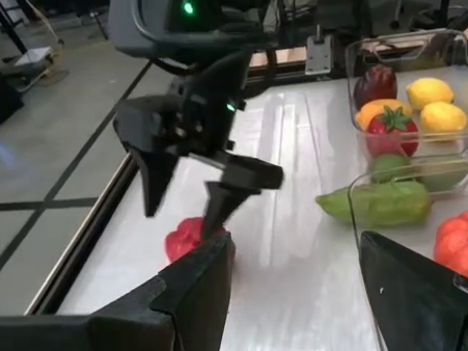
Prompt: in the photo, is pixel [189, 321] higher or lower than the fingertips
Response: Pixel [189, 321] is lower in the photo.

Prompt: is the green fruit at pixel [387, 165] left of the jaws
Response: No

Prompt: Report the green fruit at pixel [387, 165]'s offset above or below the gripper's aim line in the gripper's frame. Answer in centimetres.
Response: Move 5.3 centimetres down.

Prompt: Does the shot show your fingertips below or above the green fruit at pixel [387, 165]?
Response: The fingertips appear below the green fruit at pixel [387, 165] in the shot.

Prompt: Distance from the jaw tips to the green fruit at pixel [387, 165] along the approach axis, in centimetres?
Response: About 28.8 centimetres, forward only.

